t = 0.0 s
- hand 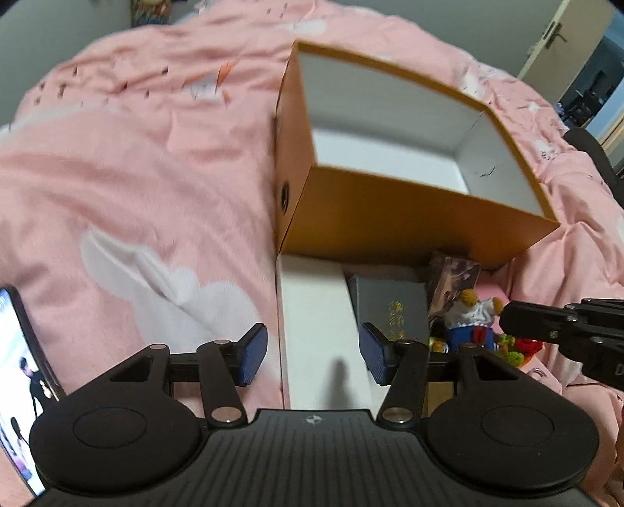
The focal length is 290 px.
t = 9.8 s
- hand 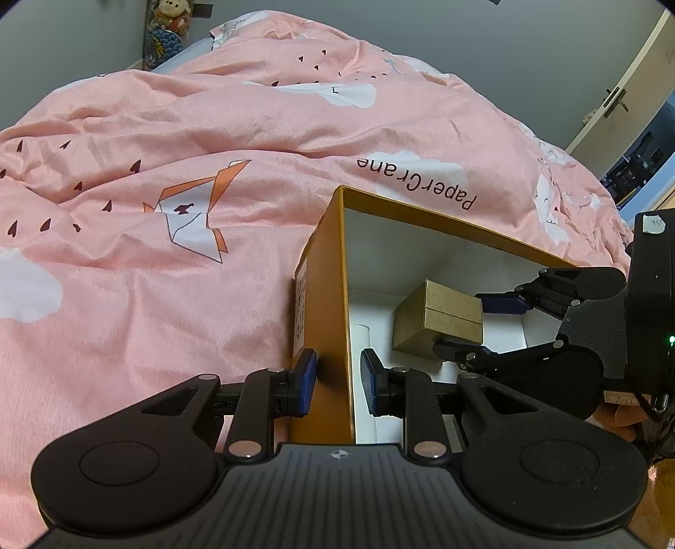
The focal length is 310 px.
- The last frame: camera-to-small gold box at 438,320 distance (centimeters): 23
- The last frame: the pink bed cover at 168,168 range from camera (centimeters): 26
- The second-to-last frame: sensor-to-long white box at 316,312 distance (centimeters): 22
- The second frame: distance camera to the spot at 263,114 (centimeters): 31
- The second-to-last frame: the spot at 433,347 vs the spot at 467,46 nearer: spot at 433,347
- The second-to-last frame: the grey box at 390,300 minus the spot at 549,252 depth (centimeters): -5
